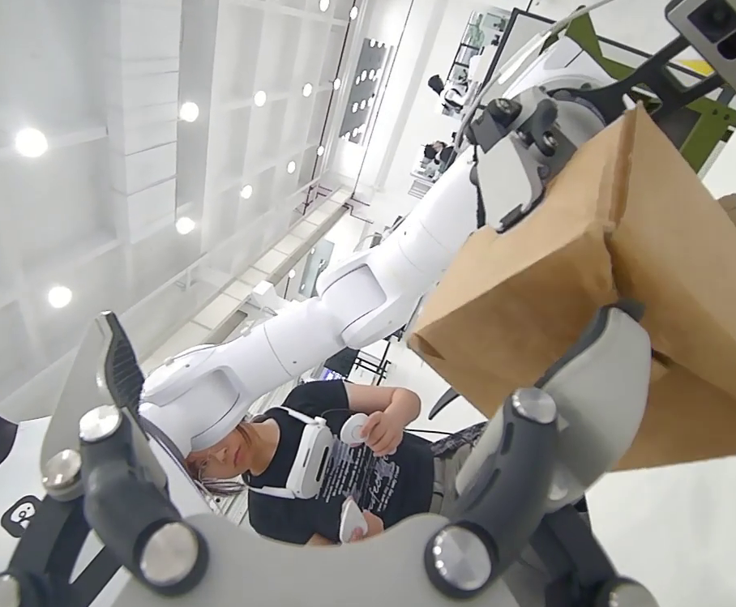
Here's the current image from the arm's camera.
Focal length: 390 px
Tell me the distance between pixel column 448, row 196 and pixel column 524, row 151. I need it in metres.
Close to 0.241 metres.

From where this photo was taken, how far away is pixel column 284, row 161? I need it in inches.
About 247.3 inches.

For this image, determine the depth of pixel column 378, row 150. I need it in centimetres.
That's 668.3 centimetres.

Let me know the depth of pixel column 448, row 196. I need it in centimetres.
Roughly 39.5 centimetres from the viewpoint.

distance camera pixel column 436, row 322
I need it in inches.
I'd estimate 5.2 inches.

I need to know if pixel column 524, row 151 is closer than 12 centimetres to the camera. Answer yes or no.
no

